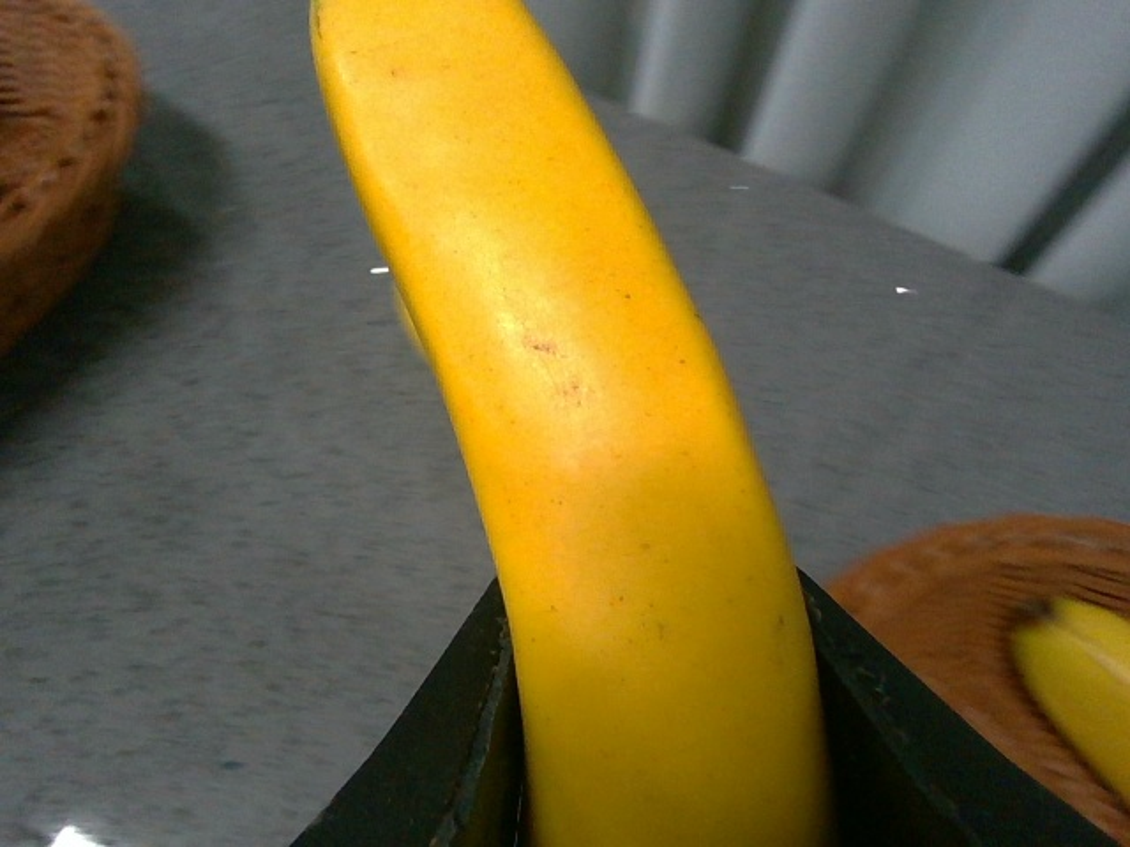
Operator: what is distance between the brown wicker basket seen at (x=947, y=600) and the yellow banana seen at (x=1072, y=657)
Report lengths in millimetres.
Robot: roughly 38 mm
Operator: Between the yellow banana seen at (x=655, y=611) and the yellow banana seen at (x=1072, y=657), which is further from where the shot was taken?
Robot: the yellow banana seen at (x=1072, y=657)
